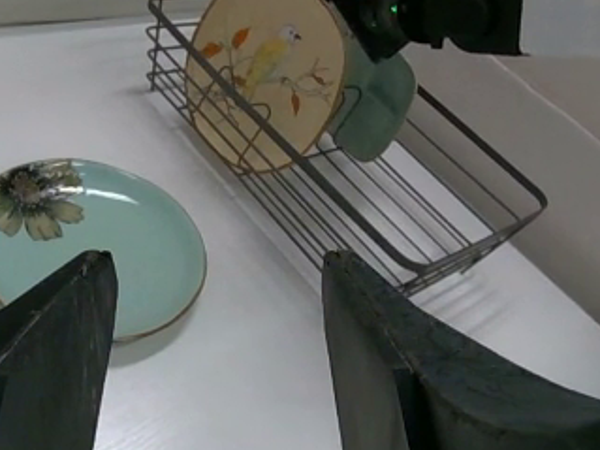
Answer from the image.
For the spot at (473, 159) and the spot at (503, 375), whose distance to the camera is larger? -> The spot at (473, 159) is the more distant one.
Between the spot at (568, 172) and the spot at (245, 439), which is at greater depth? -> The spot at (568, 172), by depth.
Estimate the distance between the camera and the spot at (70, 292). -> 114mm, roughly.
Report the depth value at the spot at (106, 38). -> It's 853mm away.
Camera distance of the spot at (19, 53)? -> It's 761mm away.
